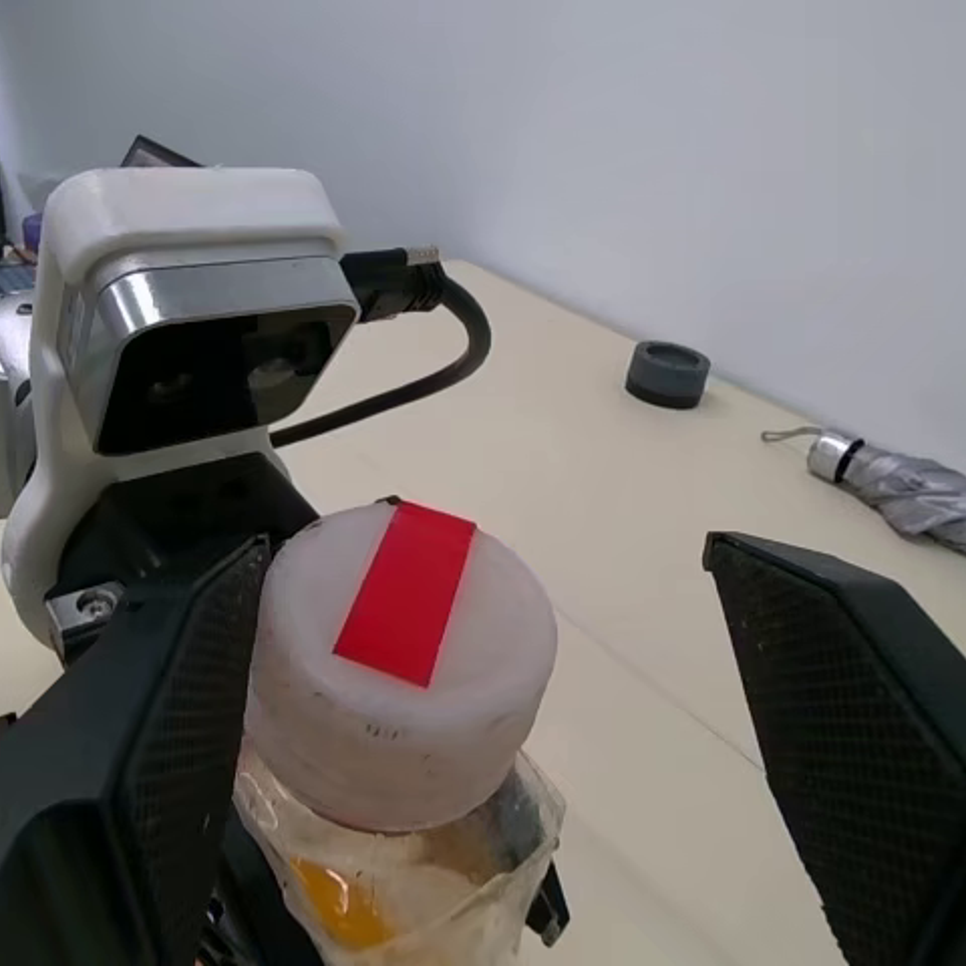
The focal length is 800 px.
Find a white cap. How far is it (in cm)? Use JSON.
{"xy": [381, 753], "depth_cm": 9.7}
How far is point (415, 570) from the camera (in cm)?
11.1
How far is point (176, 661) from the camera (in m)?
0.069
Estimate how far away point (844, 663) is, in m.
0.073
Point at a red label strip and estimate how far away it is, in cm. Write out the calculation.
Location: (393, 628)
Edge pixels: (365, 577), (451, 605)
Apparent span = √((451 − 365)² + (605 − 577)²) = 90 px
Actual span ≈ 1.2 cm
Depth = focal length × actual span / apparent span = 800 × 1.2 / 90 = 10.7 cm
